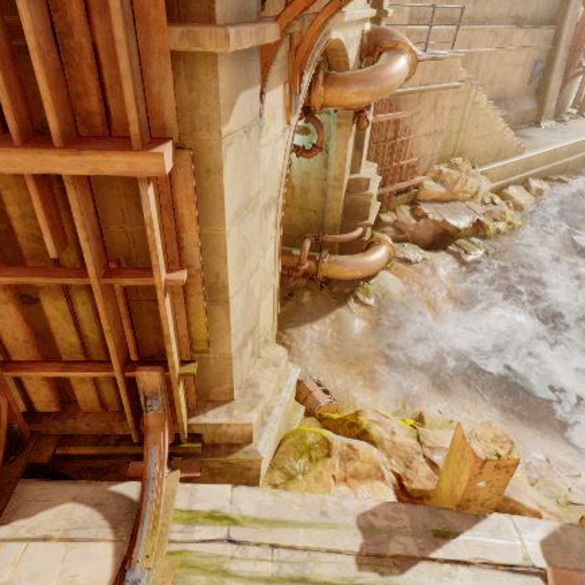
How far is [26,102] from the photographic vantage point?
2.35 m

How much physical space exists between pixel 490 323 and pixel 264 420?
25.8 feet

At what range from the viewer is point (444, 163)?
12.9m

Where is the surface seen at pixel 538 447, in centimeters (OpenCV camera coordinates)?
(405, 255, 712)

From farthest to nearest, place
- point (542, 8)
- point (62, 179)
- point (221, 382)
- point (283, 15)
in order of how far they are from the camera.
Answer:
point (542, 8) > point (221, 382) > point (283, 15) > point (62, 179)

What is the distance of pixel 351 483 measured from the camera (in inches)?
179

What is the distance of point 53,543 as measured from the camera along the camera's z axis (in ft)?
10.4

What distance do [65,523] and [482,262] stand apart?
461 inches

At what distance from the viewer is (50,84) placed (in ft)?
7.15

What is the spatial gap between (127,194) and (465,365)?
8.20 m

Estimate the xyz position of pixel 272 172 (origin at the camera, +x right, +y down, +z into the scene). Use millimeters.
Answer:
(-208, -1215, 4383)

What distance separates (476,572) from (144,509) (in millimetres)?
2859

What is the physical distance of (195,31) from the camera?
89.1 inches

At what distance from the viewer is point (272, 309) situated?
5476 mm

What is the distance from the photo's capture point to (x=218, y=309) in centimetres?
343

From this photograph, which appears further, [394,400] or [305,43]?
[394,400]

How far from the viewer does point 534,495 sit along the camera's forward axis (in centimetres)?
559

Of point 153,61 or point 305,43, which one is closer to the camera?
point 153,61

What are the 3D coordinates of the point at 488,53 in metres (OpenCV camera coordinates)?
(7.25, -8.85, 16.10)

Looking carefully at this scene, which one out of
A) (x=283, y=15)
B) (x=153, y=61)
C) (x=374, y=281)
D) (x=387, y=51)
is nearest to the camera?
(x=153, y=61)

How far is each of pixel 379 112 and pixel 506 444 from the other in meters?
8.54

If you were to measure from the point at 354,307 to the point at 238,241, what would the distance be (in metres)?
6.55
